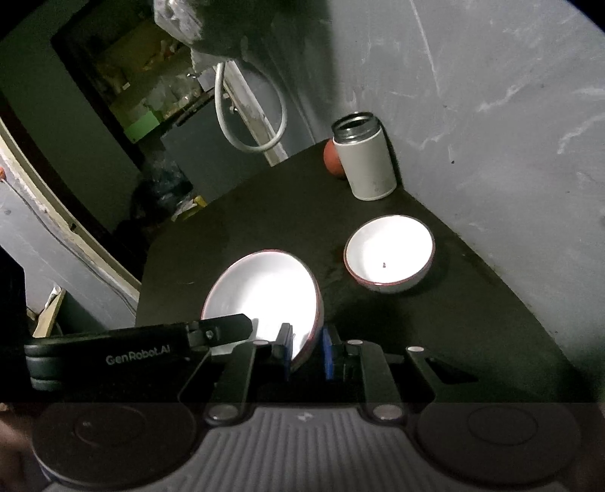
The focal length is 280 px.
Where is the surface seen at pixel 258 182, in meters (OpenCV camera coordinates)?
(-0.099, -0.159, 0.538)

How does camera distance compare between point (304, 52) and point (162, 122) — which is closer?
point (304, 52)

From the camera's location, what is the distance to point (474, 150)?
0.585ft

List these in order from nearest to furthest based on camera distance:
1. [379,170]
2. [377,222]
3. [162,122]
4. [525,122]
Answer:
[525,122], [377,222], [379,170], [162,122]

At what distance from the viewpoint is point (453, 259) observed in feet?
0.844

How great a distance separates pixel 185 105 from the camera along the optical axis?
152.5 cm

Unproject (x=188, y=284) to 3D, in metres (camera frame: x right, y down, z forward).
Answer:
(-0.189, 0.033, 0.418)

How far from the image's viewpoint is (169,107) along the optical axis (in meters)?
1.490

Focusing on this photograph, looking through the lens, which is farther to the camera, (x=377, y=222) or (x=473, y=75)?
(x=377, y=222)

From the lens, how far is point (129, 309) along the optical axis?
94.7cm

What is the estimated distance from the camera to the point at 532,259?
0.554 ft

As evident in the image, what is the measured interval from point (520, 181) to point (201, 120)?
107.9 cm

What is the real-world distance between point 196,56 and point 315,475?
0.612 meters

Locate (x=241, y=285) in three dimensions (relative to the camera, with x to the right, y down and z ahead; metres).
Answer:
(-0.045, 0.015, 0.186)

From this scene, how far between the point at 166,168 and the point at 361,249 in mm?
1692

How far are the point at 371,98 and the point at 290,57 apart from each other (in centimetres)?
28.4

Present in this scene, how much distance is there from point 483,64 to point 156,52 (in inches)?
77.50

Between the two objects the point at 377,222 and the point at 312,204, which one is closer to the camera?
the point at 377,222

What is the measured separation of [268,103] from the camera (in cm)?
66.9

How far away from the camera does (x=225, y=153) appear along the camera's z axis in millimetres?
1053

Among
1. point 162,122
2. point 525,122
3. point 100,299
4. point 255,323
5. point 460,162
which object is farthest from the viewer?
point 162,122

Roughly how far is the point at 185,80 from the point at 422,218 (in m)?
1.848

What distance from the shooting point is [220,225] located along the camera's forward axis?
0.491m
